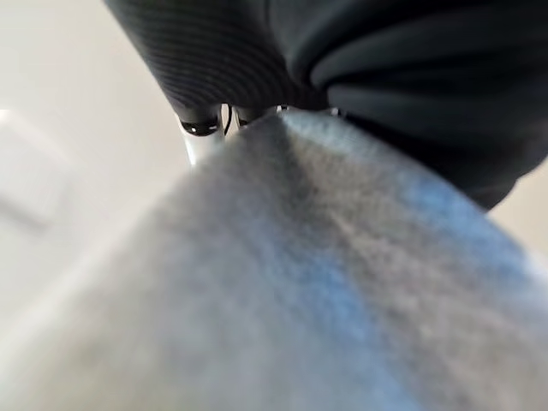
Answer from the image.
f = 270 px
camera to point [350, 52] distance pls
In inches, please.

2.1 inches

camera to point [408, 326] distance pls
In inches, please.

2.6 inches

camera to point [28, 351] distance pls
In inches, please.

4.1 inches

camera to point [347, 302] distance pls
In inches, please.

2.7 inches

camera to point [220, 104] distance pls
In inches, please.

3.5 inches

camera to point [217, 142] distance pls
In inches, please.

4.1 inches

